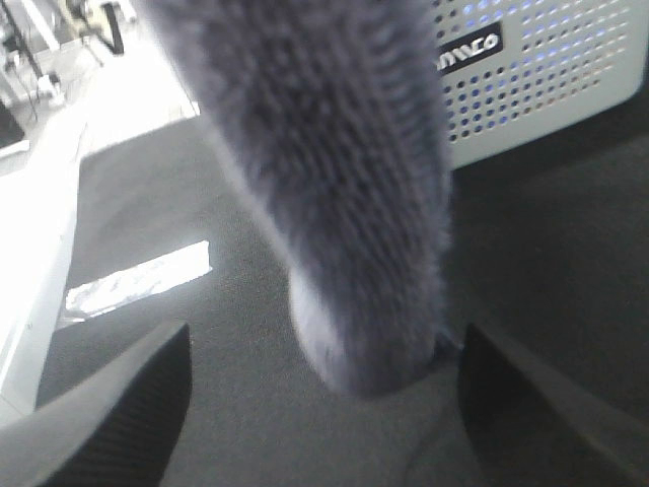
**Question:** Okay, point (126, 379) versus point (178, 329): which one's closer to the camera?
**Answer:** point (126, 379)

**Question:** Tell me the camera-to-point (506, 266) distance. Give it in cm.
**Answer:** approximately 31.1 cm

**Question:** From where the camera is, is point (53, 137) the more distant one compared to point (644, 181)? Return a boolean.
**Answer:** true

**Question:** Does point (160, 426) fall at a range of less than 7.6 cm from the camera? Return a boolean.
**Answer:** false

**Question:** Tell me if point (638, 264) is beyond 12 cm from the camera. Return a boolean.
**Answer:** true

